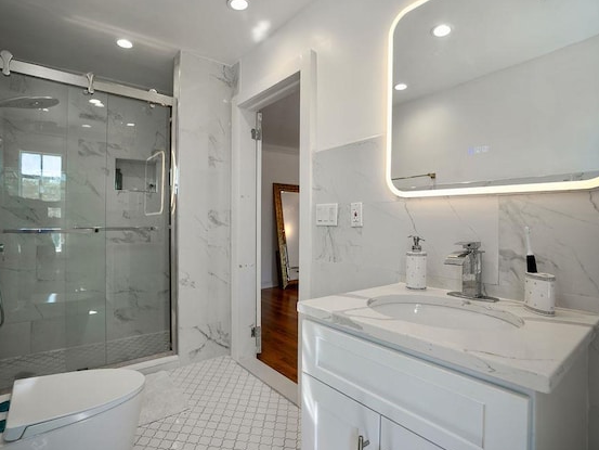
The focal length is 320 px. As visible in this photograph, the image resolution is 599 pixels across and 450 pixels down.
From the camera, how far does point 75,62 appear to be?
2466mm

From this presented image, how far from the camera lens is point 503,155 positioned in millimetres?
1054

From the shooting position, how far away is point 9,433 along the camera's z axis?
94 cm

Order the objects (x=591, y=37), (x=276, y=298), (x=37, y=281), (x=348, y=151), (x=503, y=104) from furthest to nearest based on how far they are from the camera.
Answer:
(x=276, y=298) > (x=37, y=281) > (x=348, y=151) > (x=503, y=104) > (x=591, y=37)

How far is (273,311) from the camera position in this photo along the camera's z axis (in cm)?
370

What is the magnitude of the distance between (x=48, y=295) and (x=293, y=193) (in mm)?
3522

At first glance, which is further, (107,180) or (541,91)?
(107,180)

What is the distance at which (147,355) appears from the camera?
7.68ft

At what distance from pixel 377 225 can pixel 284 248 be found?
362cm

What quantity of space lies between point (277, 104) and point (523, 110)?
8.53ft

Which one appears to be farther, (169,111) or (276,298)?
(276,298)

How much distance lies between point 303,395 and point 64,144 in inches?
95.2

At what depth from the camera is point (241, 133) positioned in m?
2.41

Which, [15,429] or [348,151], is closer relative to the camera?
[15,429]

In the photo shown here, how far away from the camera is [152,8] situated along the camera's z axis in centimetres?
183

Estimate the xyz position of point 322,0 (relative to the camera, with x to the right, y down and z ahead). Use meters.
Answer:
(0.12, -1.19, 1.71)

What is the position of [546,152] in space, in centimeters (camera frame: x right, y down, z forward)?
(73, -21, 96)

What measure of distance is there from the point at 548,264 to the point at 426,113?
680mm

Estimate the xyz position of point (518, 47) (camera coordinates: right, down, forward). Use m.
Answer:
(0.69, -0.56, 1.03)

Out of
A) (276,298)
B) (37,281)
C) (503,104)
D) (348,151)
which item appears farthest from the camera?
(276,298)

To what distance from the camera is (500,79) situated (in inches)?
42.2

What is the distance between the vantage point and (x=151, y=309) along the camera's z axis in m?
2.57

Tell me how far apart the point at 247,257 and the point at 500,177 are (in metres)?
1.76
